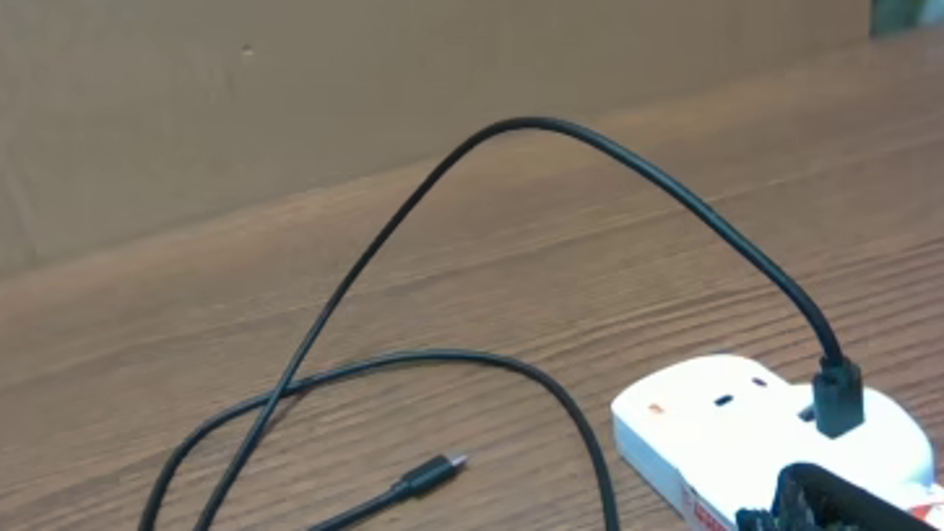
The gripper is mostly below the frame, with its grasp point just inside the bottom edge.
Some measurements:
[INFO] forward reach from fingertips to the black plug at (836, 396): 13.5 cm.
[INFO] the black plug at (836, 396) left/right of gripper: Right.
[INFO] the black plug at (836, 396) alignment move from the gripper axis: 14.3 cm right, then 8.8 cm down.
